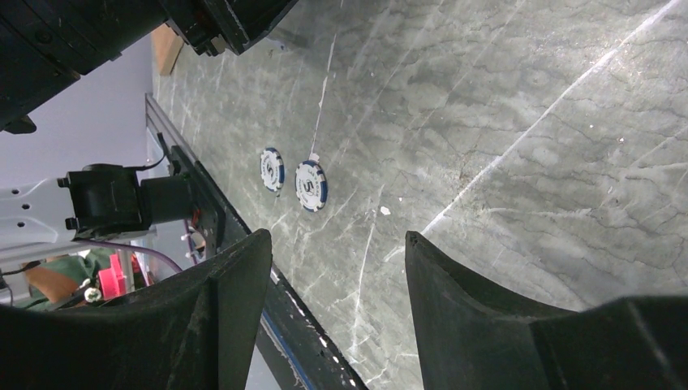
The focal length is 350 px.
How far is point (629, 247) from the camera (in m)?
0.12
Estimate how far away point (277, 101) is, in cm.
29.9
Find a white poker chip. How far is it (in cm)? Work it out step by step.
Location: (309, 178)
Edges: (311, 160), (311, 211)
Span in pixels = 211 - 160 = 51 px
Actual span ≈ 4.0 cm
Distance = focal length · actual span / span in pixels = 350 · 4.0 / 51 = 27.5 cm
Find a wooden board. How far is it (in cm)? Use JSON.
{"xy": [168, 44], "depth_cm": 47.5}
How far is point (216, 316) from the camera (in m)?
0.09
